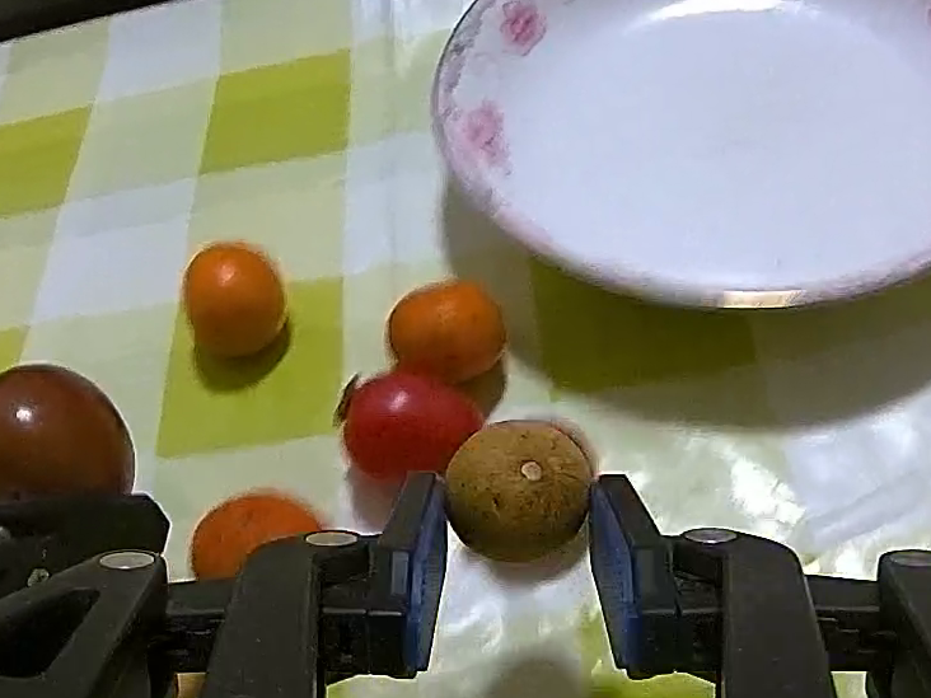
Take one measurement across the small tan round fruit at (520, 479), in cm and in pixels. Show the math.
Actual size ≈ 2.2 cm
Opposite edges: (520, 420), (520, 563)
Apparent size = 563 − 420 = 143 px
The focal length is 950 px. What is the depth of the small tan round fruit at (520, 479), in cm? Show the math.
Distance from the camera = focal length × actual size ÷ apparent size = 950 × 2.2 ÷ 143 = 14.6 cm
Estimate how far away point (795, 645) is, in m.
0.075
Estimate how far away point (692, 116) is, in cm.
29.7
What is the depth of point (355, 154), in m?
0.319
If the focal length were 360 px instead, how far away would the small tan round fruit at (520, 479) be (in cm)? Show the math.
Distance from the camera = focal length × actual size ÷ apparent size = 360 × 2.2 ÷ 143 = 5.5 cm
